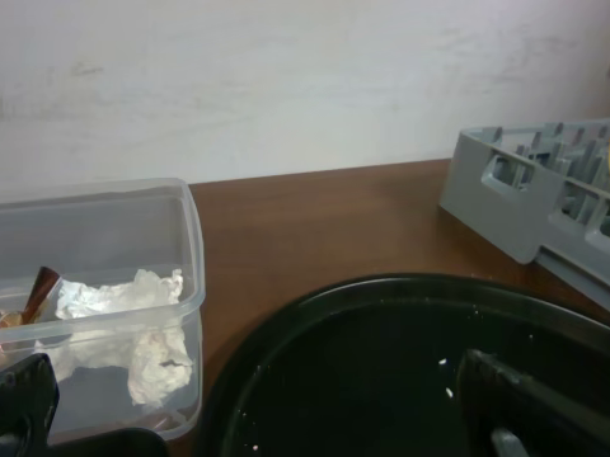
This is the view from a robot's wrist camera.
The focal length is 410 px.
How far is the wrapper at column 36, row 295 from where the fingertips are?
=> 29.7 centimeters.
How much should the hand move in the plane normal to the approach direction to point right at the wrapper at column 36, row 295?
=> 18.0 centimeters to the left, 12.1 centimeters down.
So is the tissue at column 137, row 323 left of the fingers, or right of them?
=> Left.
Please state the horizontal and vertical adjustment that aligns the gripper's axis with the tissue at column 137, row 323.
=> 6.4 centimeters to the left, 6.8 centimeters down.
